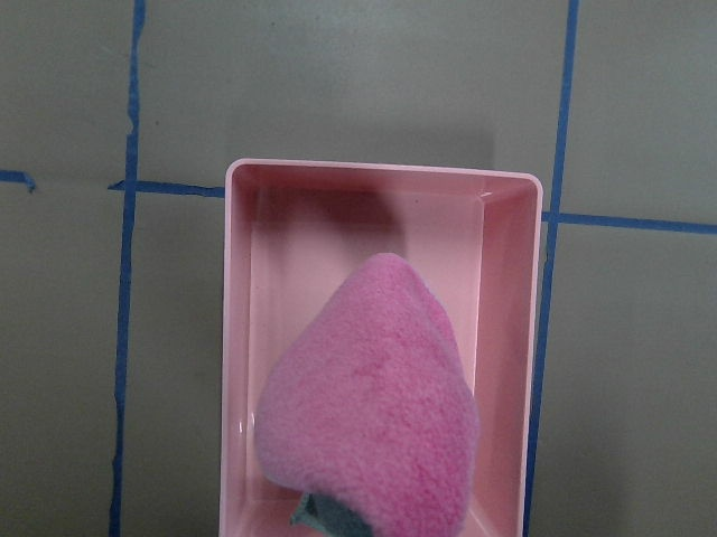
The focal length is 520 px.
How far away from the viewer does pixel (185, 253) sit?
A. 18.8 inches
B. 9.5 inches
A

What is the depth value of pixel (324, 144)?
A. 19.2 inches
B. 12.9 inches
A

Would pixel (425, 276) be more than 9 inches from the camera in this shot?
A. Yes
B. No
A

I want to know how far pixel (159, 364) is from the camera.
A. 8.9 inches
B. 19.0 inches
B

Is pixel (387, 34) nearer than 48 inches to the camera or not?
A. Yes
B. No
A

